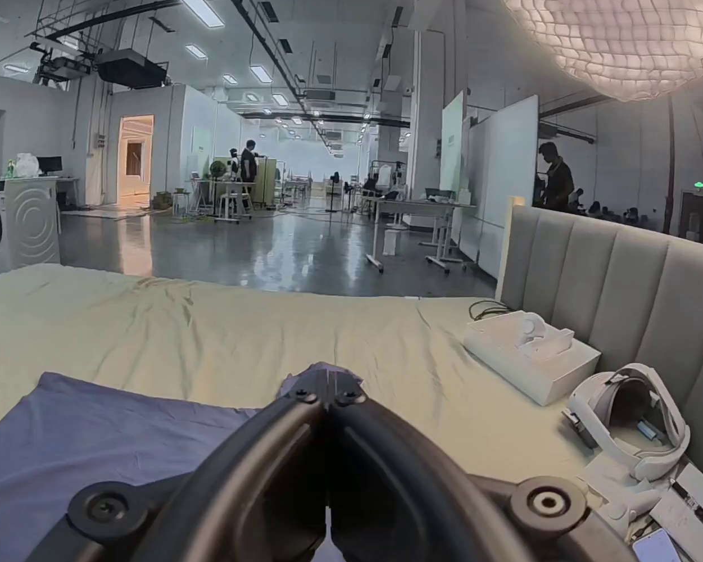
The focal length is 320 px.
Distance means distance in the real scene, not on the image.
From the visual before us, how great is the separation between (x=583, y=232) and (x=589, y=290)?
0.490 feet

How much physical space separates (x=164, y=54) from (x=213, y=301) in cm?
794.9

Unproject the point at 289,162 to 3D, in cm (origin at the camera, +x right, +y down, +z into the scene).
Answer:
(-142.0, -270.6, 690.6)

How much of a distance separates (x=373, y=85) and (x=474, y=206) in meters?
5.22

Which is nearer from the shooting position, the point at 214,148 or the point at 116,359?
the point at 116,359

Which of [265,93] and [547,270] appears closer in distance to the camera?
[547,270]

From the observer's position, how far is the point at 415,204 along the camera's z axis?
10.583 feet

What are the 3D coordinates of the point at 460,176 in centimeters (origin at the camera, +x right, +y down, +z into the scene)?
(139.3, -128.1, 374.5)

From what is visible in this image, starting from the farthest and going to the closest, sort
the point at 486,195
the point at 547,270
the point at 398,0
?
the point at 398,0 → the point at 486,195 → the point at 547,270

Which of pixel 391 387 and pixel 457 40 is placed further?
pixel 457 40

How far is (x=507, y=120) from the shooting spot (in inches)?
108.32

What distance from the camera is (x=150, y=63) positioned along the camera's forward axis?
489.4cm

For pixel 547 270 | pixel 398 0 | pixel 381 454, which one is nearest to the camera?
pixel 381 454

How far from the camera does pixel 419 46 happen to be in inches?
200.90

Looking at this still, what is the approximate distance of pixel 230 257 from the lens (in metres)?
3.38

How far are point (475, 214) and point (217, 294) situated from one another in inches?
141.72

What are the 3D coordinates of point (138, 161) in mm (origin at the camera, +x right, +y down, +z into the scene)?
(-5178, -2810, 6245)

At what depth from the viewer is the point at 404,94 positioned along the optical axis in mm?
6642

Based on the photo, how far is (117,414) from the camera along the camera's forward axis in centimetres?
40.4

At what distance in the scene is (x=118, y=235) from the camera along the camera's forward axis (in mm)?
3783

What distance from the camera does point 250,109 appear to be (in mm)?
6822

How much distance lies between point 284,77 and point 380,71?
2395mm

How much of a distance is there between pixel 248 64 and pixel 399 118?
12.940 feet
